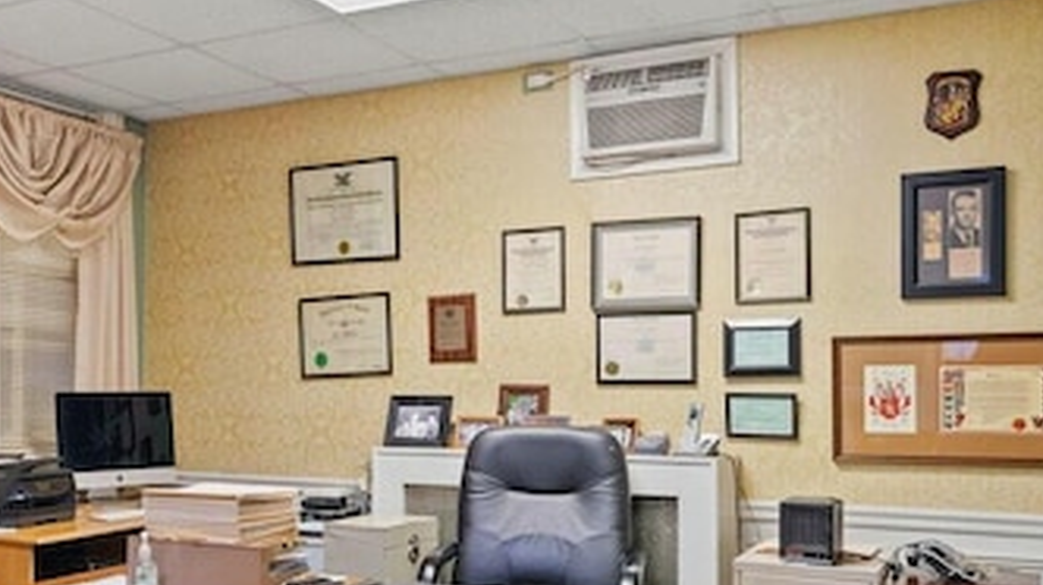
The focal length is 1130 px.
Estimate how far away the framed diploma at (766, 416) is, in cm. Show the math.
Endpoints: (724, 415), (800, 416)
Actual size ≈ 27.2 cm
Size in pixels = √((800 − 724)² + (416 − 415)²) = 76 px
Depth = focal length × actual size / size in pixels = 1130 × 27.2 / 76 = 404.4 cm
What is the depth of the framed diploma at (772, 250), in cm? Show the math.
Endpoints: (772, 210), (772, 304)
Actual size ≈ 33.6 cm
Size in pixels = 304 − 210 = 94 px
Depth = focal length × actual size / size in pixels = 1130 × 33.6 / 94 = 403.9 cm
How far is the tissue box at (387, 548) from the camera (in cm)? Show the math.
Endpoints: (322, 546), (436, 547)
Actual size ≈ 37.0 cm
Size in pixels = √((436 − 322)² + (547 − 546)²) = 114 px
Depth = focal length × actual size / size in pixels = 1130 × 37.0 / 114 = 366.8 cm
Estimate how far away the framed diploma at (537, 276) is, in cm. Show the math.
Endpoints: (533, 228), (533, 314)
Actual size ≈ 34.1 cm
Size in pixels = 314 − 228 = 86 px
Depth = focal length × actual size / size in pixels = 1130 × 34.1 / 86 = 448.1 cm
